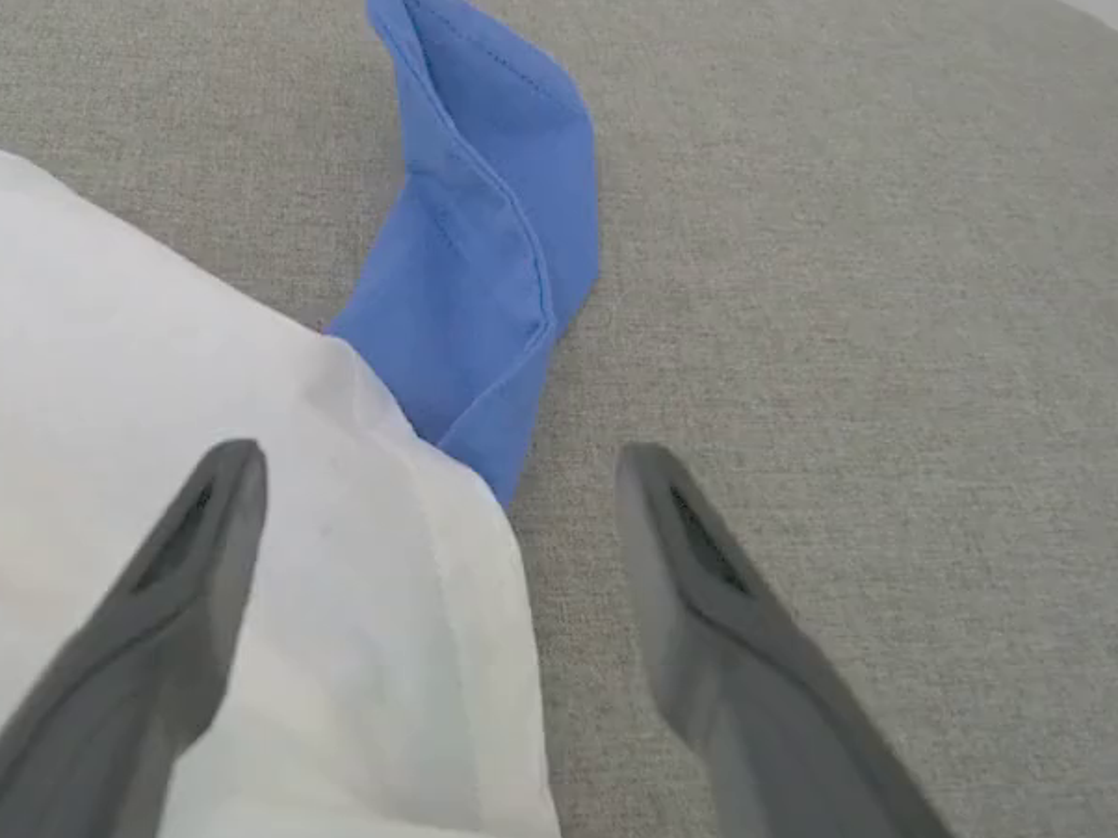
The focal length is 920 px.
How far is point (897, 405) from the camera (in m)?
0.242
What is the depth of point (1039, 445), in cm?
24.1
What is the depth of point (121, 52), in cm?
29.5
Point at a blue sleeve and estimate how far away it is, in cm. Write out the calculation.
Pixel: (478, 225)
Edge pixels: (382, 226), (598, 251)
Size in the image = √((598 - 382)² + (251 - 226)²) = 217 px
Actual size ≈ 6.0 cm
Depth = focal length × actual size / size in the image = 920 × 6.0 / 217 = 25.4 cm
